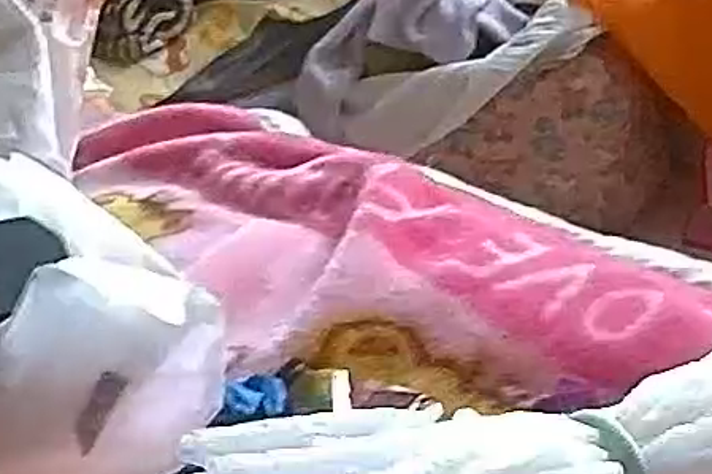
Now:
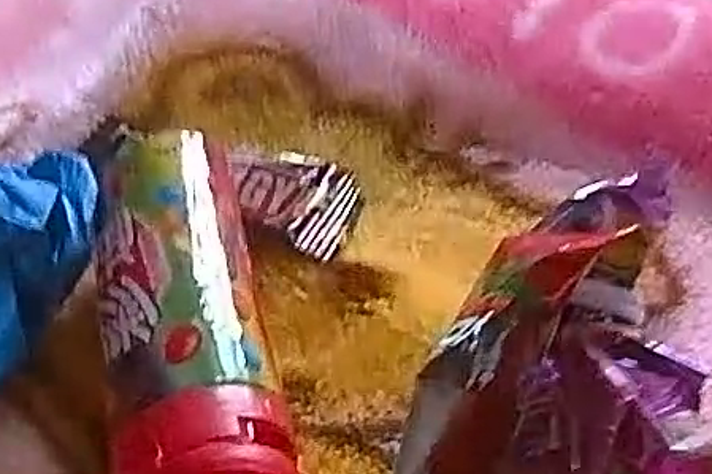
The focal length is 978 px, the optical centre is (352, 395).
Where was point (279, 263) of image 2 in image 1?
hidden
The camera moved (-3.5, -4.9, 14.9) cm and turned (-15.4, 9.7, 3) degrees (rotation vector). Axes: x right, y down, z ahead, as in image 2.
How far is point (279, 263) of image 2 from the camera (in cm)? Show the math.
Match in image 1: hidden, so can't triangulate
Depth by eye ≈ 20.4 cm
